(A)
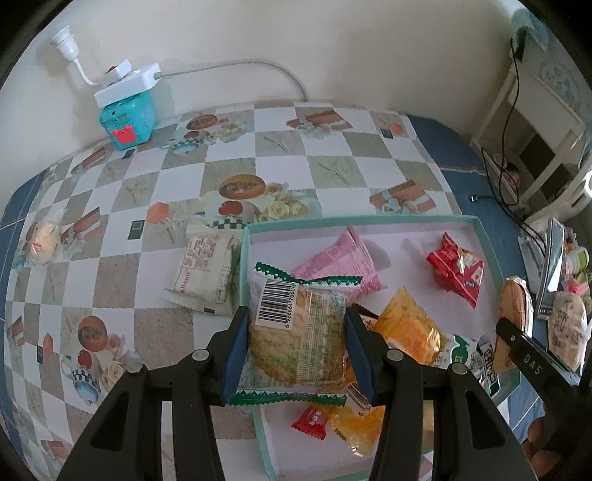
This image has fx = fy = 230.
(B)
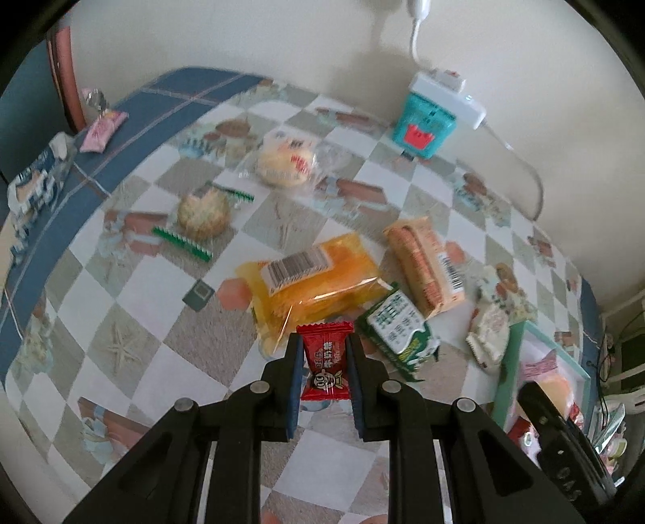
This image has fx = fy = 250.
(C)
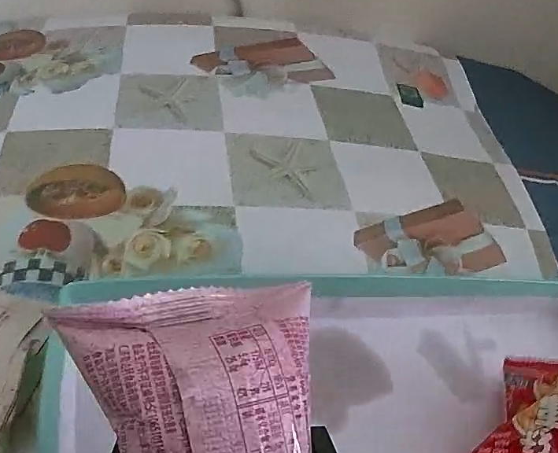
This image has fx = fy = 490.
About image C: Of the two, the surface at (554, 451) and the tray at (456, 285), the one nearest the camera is the surface at (554, 451).
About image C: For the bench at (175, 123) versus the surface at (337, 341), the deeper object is the bench at (175, 123).
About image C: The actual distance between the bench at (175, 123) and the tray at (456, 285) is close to 0.186 m.
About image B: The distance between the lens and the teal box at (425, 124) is 0.285 m.
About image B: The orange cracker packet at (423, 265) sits 0.211 m from the camera.
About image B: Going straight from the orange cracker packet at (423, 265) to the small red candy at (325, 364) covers 0.142 m.
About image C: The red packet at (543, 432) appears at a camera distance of 0.161 m.
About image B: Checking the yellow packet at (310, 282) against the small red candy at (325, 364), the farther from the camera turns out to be the yellow packet.
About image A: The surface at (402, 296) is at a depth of 0.147 m.
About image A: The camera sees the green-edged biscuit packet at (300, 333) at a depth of 0.104 m.
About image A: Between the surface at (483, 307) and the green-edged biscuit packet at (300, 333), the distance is 0.254 m.
